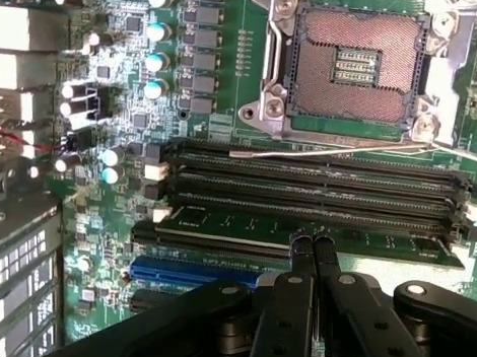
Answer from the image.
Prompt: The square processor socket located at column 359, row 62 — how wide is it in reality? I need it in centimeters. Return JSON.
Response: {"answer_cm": 5.9}

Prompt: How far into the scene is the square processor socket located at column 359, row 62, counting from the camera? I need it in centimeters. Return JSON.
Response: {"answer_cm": 18.2}

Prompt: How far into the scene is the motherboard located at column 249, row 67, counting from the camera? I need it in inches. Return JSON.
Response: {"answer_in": 7.4}

